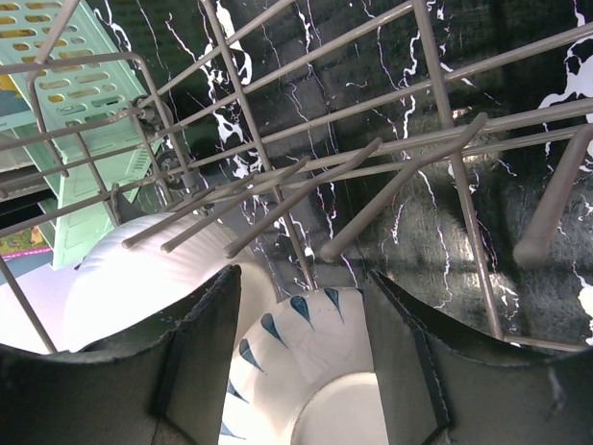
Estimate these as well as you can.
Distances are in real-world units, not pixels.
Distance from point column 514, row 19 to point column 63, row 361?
About 0.177 meters.
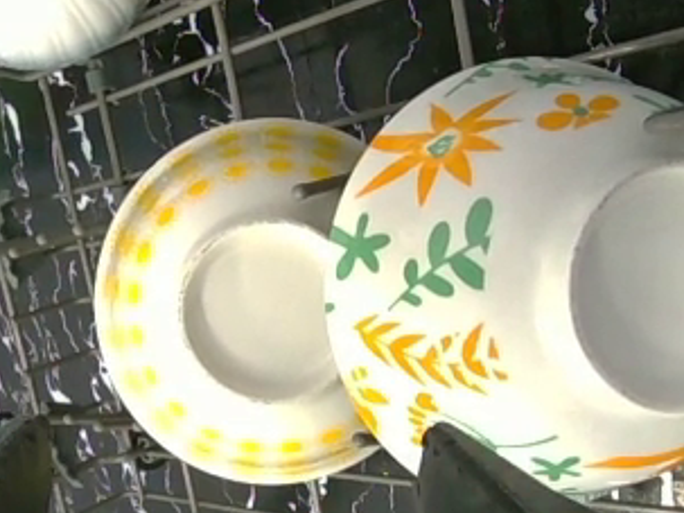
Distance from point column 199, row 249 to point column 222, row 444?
About 0.059 meters.
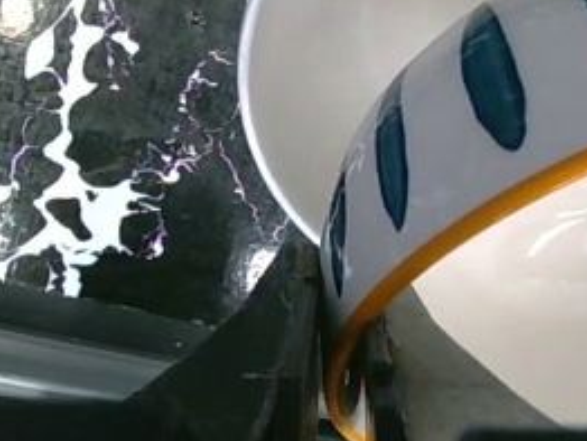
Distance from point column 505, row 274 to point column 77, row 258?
About 0.153 meters.
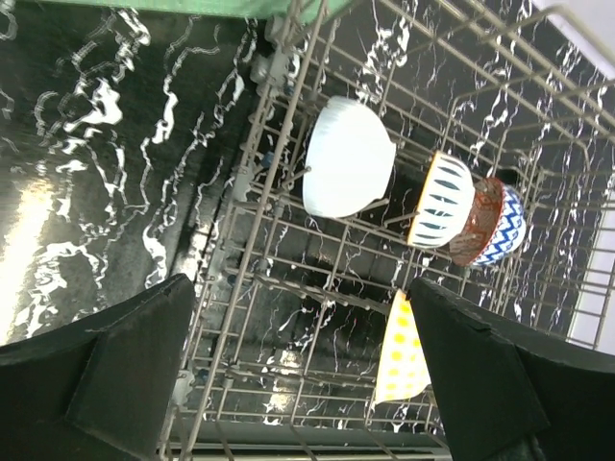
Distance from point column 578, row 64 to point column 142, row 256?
About 0.773 meters.
